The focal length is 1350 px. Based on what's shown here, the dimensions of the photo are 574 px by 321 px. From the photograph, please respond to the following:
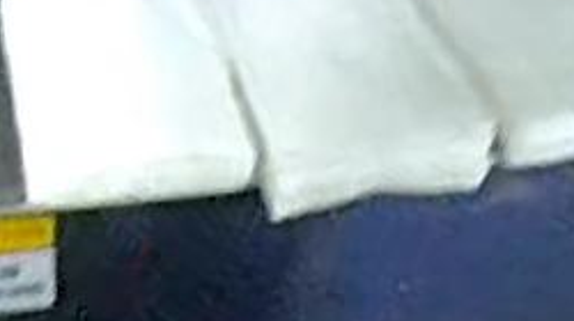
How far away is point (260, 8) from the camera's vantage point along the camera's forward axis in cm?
47.7

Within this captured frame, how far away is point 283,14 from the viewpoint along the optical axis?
47.4 centimetres

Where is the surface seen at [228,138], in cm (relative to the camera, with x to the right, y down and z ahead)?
(-1.9, -0.7, 43.0)

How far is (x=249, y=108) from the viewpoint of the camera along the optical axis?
0.44 m

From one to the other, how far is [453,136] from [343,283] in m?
0.73

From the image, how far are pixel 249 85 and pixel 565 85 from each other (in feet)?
0.36

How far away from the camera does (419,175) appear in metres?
0.44

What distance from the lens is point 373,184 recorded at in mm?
435

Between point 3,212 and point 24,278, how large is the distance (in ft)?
0.12

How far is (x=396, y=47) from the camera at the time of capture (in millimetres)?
461

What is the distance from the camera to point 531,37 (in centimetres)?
48.4

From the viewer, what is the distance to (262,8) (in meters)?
0.48

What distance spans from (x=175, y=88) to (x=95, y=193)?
0.156 feet

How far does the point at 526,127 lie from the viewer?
1.513 ft

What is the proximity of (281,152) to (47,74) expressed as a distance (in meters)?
0.09

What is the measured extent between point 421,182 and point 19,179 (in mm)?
129

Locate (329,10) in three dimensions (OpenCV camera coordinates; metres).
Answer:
(0.014, -0.052, 0.477)

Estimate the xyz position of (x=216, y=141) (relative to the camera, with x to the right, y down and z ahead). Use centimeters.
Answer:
(-2.2, -0.6, 42.9)
